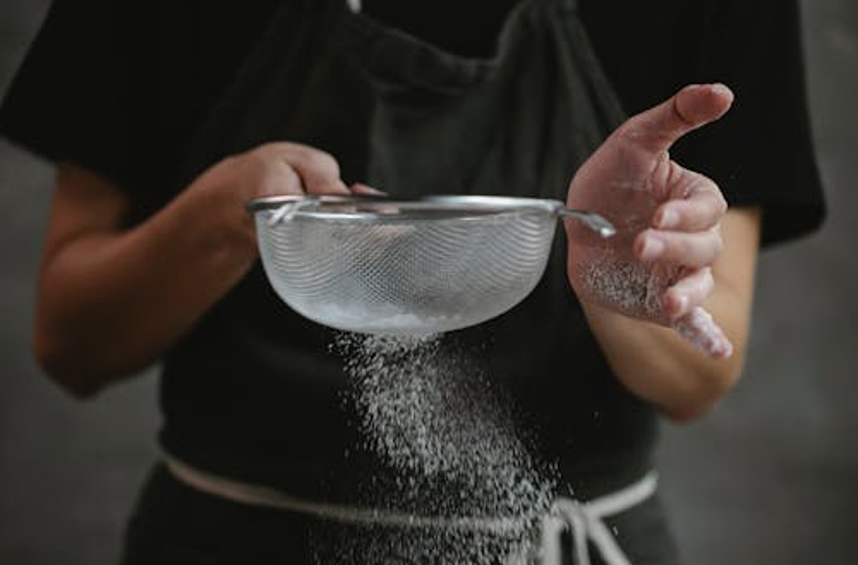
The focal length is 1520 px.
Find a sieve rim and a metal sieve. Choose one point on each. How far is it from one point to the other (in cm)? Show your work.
Sieve rim: pixel (402, 205), depth ~ 93.6 cm
Metal sieve: pixel (405, 258), depth ~ 100.4 cm
Gap in the image plane ~ 3.2 cm
Depth gap = 100.4 - 93.6 = 6.8 cm
Total distance = sqrt(gap in the image plane**2 + depth gap**2) = sqrt(3.2**2 + 6.8**2) = 7.5 cm
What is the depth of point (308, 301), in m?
1.011
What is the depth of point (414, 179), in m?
1.263
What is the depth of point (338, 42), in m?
1.292
